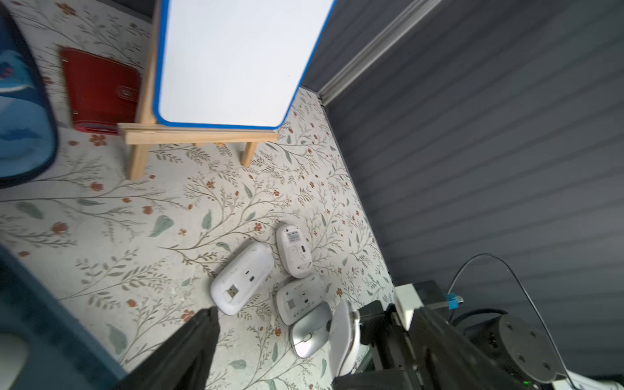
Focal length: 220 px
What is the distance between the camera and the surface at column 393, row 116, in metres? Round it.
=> 0.71 metres
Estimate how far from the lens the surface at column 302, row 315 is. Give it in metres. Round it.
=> 0.37 metres
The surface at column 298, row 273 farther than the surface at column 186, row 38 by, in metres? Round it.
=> 0.17 metres
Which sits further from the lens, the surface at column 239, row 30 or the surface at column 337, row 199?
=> the surface at column 337, row 199
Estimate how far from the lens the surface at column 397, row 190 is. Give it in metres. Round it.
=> 0.72 metres
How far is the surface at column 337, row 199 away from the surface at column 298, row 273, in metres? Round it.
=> 0.28 metres
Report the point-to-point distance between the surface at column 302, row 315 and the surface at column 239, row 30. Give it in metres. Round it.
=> 0.39 metres
